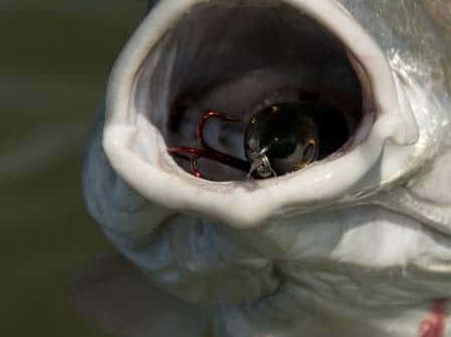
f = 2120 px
What's the range from the camera to the fishing lure at (273, 139)? (Unit: cm) Around 57.6 centimetres.
